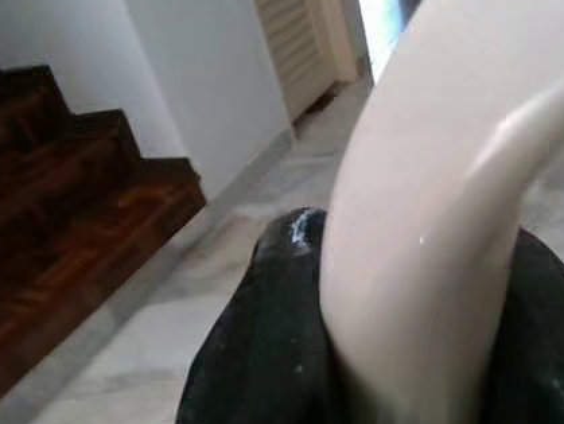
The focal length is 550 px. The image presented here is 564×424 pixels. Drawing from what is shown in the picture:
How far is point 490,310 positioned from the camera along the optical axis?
5.8 centimetres

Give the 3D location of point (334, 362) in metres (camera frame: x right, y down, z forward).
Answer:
(0.006, 0.016, 0.059)

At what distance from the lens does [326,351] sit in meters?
0.058

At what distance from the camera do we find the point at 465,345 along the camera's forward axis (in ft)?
0.191

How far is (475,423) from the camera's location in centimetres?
6.6

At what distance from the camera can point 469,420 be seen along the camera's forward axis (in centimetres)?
6.5

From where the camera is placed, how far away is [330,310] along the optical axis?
2.34 inches

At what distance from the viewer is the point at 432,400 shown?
61 millimetres

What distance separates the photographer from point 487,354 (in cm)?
6.1

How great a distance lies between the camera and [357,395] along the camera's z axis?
60 mm

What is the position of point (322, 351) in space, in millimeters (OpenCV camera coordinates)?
(4, 15, 58)
